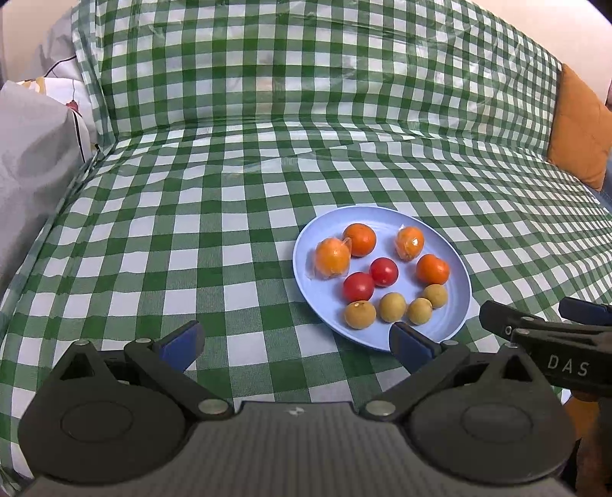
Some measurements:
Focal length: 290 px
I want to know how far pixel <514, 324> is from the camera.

12.8 cm

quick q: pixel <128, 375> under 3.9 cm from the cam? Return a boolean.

false

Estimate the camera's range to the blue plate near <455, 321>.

25.0 cm

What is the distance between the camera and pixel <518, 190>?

51.2 cm

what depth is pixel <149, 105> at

47.1 cm

